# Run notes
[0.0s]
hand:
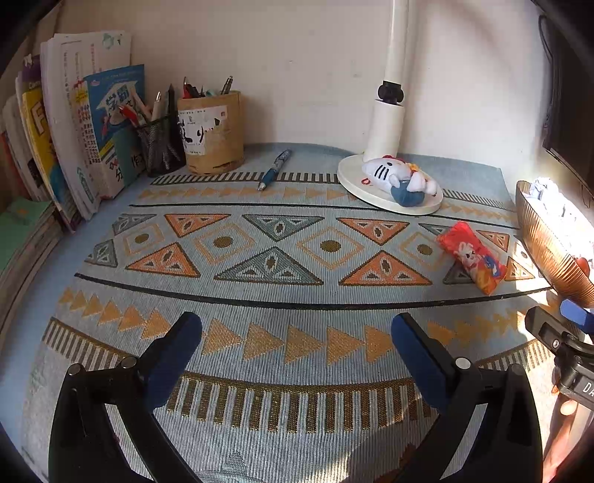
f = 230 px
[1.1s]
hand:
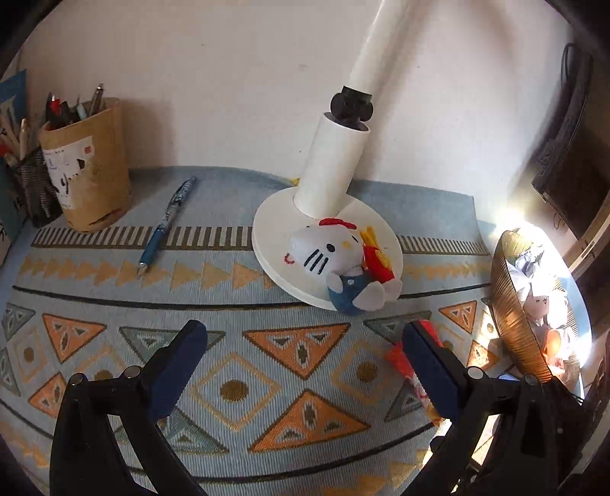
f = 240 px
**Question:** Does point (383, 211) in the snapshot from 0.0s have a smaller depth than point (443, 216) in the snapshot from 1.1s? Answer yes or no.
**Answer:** Yes

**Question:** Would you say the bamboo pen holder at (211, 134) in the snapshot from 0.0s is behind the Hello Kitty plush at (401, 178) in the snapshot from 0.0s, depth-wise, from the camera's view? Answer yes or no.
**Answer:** Yes

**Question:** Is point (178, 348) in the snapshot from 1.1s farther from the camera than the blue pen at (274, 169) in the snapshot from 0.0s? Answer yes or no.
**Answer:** No

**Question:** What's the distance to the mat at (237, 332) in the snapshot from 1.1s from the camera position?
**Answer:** 16 centimetres

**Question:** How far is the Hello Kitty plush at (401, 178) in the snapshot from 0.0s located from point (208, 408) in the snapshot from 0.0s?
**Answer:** 27 centimetres

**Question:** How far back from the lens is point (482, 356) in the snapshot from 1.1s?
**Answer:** 19 centimetres

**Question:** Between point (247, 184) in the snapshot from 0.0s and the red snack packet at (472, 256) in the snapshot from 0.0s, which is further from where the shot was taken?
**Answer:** Point (247, 184) in the snapshot from 0.0s

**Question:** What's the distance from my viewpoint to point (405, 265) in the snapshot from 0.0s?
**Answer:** 19 centimetres

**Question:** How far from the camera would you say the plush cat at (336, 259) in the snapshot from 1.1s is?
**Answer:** 16 centimetres

